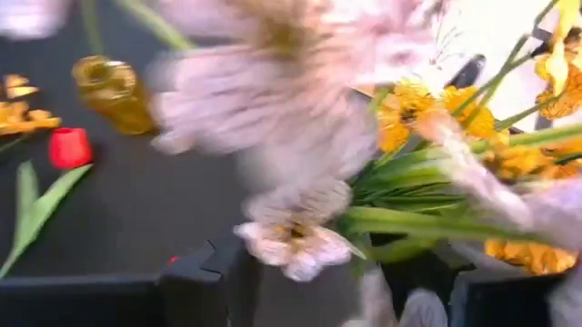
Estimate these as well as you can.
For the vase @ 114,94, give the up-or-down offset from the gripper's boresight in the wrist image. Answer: Up by 1.6 cm
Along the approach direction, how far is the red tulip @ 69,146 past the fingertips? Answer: 22.9 cm
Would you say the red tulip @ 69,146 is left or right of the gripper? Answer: Left
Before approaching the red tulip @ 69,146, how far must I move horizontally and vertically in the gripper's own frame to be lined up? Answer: Left by 27.4 cm, then down by 4.5 cm
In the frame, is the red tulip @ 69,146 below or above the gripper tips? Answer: Above
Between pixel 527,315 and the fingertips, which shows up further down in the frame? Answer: Pixel 527,315
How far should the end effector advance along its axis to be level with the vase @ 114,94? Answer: 22.1 cm
